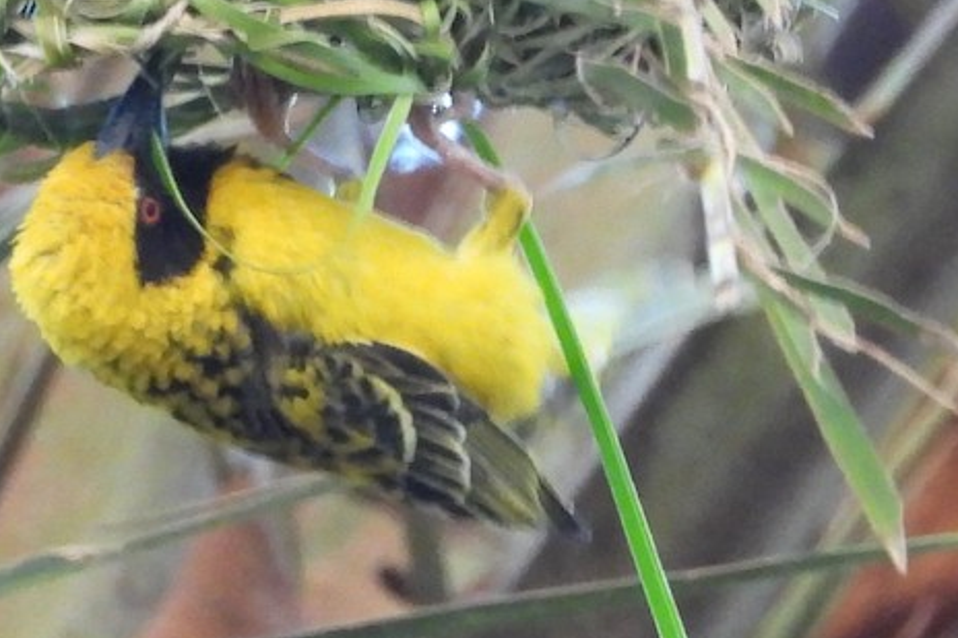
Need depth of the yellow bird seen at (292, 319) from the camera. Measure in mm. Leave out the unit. 644
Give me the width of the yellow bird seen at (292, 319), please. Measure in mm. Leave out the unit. 46
